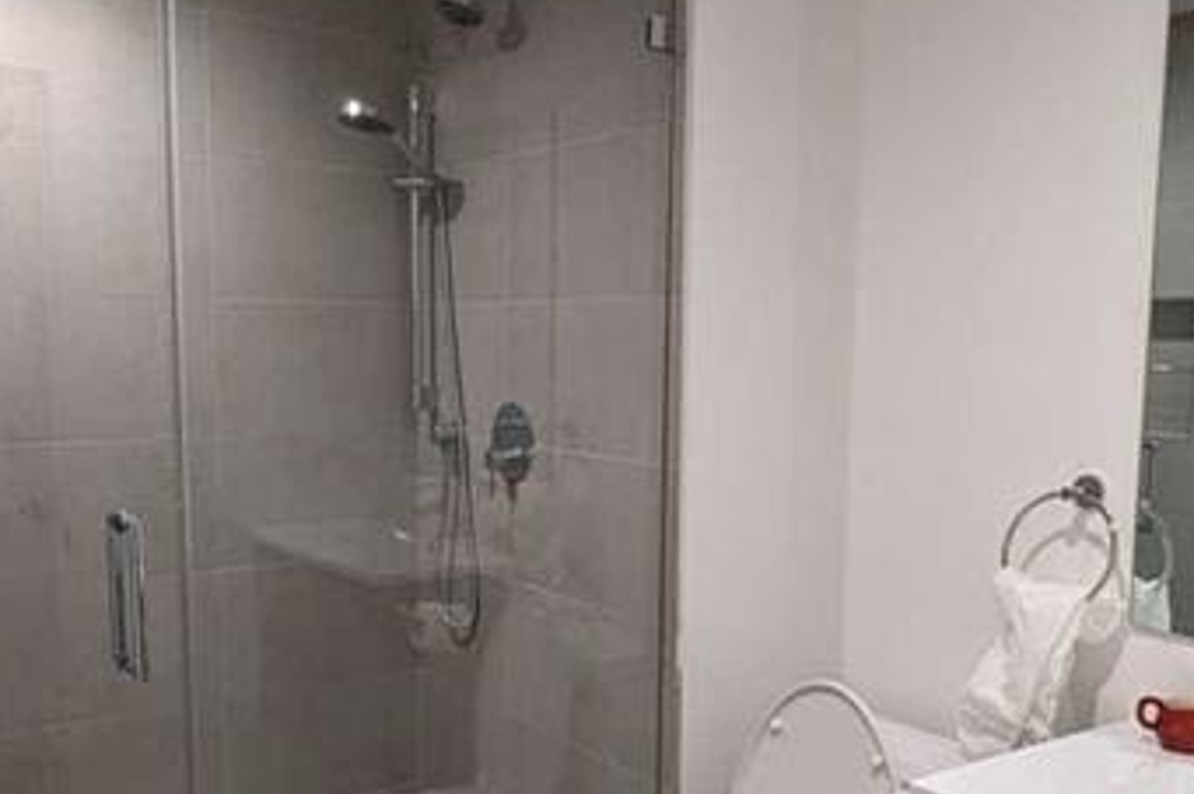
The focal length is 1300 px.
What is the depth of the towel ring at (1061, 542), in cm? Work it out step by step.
Edges: (1091, 472), (1092, 598)
Real span ≈ 19.8 cm
Apparent span = √((1092 − 1091)² + (598 − 472)²) = 126 px
Distance from the camera = focal length × real span ÷ apparent span = 1300 × 19.8 ÷ 126 = 204.3 cm
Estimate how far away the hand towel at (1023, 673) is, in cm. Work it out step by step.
Edges: (1046, 579), (998, 753)
Real span ≈ 27.7 cm
Apparent span = √((1046 − 998)² + (753 − 579)²) = 180 px
Distance from the camera = focal length × real span ÷ apparent span = 1300 × 27.7 ÷ 180 = 200.1 cm
